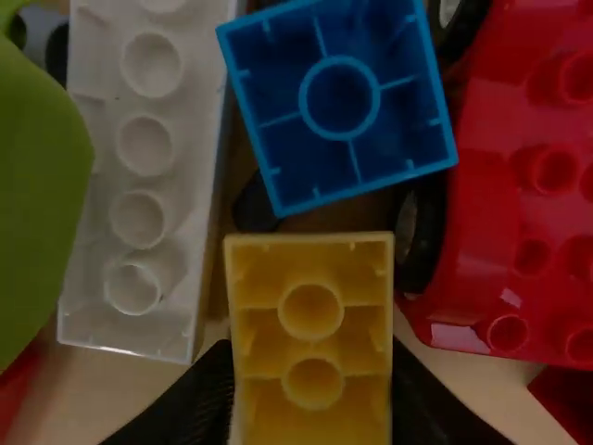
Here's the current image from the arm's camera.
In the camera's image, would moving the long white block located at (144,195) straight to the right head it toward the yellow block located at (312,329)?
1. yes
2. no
1.

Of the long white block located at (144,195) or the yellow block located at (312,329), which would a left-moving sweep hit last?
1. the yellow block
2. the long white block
2.

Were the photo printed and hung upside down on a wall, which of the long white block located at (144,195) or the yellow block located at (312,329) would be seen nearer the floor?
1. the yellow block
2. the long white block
2.

